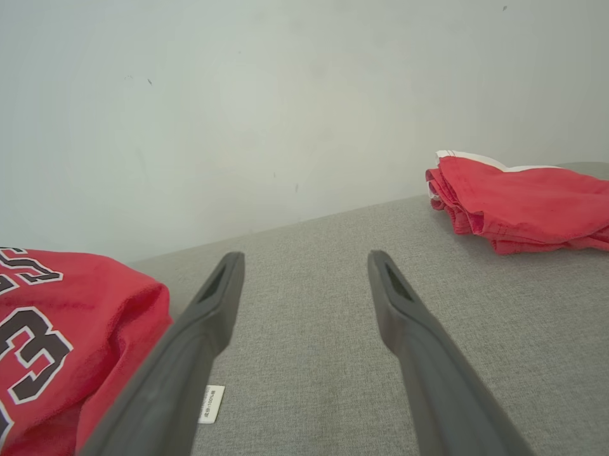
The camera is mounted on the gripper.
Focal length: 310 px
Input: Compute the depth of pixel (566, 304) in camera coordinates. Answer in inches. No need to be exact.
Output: Looks like 7 inches.
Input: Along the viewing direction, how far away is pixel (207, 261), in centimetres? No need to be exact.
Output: Around 39 centimetres.
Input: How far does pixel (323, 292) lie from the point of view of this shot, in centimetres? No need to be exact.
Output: It's 27 centimetres away.
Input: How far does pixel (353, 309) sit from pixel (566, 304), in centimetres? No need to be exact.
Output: About 14 centimetres, straight-line.
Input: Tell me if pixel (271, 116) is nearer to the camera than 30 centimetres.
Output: no
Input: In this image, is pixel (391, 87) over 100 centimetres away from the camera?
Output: no
